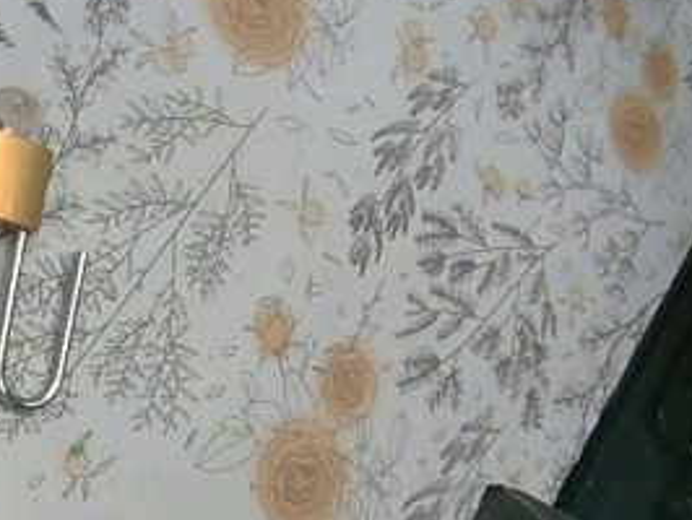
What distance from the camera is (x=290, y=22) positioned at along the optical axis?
39.3 centimetres

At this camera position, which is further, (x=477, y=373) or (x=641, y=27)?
(x=641, y=27)

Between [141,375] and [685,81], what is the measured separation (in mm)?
350

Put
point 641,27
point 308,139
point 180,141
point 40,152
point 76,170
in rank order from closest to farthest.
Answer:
point 40,152 → point 76,170 → point 180,141 → point 308,139 → point 641,27

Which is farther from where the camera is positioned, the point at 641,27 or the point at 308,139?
the point at 641,27

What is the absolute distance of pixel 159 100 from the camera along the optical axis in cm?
34.9

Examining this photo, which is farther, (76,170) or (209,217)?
(209,217)

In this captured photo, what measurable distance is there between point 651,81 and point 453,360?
20.0 centimetres

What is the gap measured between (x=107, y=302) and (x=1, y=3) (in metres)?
0.099

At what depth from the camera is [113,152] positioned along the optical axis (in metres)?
0.334

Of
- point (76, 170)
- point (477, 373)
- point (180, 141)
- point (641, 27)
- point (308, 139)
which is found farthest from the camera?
point (641, 27)

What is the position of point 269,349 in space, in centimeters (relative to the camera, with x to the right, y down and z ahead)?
(-2.7, 3.2, 36.1)

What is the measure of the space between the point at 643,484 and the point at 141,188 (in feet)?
0.930

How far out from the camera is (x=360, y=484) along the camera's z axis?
377mm

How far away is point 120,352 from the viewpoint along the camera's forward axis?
1.058 feet

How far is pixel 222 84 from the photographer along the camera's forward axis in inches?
14.48

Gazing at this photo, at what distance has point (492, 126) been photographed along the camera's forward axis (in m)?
0.456

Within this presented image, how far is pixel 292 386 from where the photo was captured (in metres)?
0.364

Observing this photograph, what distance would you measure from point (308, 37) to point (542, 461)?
0.655ft

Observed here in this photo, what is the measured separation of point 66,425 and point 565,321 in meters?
0.243

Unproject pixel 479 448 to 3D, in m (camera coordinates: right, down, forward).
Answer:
(0.053, 0.077, 0.420)

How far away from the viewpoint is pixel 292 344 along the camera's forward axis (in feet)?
1.206

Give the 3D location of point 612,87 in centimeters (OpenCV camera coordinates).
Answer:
(12.2, -7.9, 51.5)
